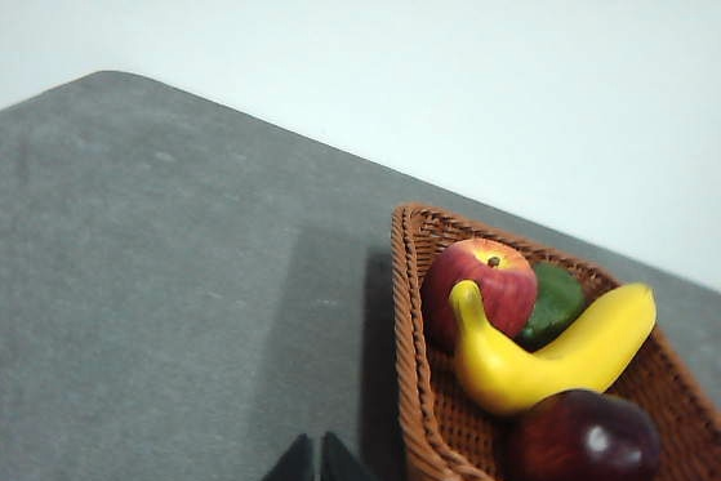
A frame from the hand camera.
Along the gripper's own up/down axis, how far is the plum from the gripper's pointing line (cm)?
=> down 8.2 cm
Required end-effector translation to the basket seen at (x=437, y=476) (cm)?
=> right 4.3 cm; down 6.3 cm; forward 7.7 cm
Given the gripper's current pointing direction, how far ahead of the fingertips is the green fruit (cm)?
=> 26.1 cm
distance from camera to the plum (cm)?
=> 26.4 cm
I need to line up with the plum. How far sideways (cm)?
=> right 11.8 cm
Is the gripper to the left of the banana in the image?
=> yes
